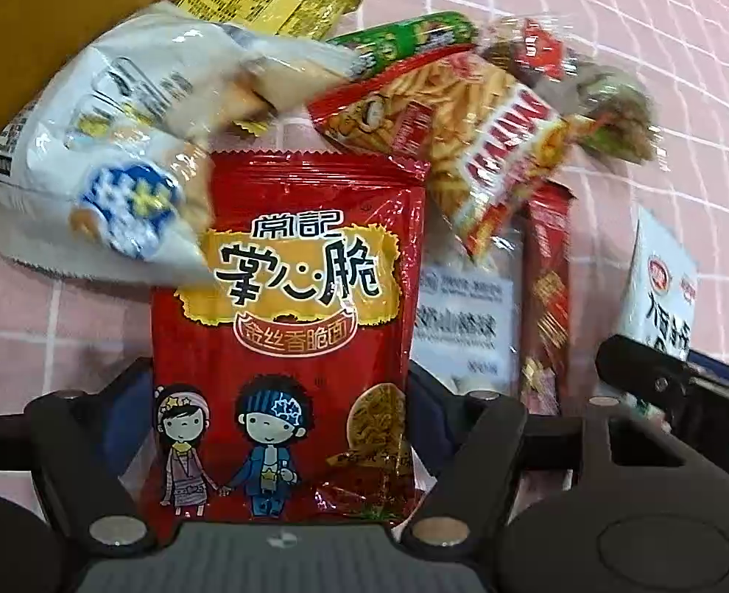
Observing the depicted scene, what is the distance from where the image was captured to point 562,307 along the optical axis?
216 mm

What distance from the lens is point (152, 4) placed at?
148 millimetres

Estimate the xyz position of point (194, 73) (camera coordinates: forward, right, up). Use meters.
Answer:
(0.134, -0.045, 0.060)

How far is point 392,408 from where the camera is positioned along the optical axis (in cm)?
13.7

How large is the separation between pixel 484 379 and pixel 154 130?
0.468ft

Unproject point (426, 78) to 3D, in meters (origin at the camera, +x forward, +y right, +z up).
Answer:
(0.189, 0.024, 0.078)

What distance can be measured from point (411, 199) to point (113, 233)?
0.258ft

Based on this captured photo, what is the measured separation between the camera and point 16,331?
149mm

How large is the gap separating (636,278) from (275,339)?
0.159 metres

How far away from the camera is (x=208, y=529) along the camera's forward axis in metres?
0.063

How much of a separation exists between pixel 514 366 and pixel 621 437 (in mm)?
117

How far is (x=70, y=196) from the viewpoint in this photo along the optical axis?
123 mm

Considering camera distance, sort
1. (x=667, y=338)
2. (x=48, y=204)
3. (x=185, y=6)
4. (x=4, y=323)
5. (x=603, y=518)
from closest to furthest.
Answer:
(x=603, y=518), (x=48, y=204), (x=4, y=323), (x=185, y=6), (x=667, y=338)

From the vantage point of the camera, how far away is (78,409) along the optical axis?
92 millimetres

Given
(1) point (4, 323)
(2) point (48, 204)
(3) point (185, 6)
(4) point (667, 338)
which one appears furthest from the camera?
(4) point (667, 338)

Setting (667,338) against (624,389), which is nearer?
(624,389)

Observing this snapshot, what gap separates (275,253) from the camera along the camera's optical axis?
0.452 ft

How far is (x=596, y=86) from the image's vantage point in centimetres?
20.8

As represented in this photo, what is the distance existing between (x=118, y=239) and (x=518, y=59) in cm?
17.0

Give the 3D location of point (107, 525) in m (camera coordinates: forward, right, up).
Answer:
(0.060, -0.031, -0.030)

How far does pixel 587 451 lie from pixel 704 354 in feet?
0.662

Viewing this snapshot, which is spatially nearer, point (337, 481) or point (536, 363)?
point (337, 481)

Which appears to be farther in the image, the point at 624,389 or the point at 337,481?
the point at 624,389
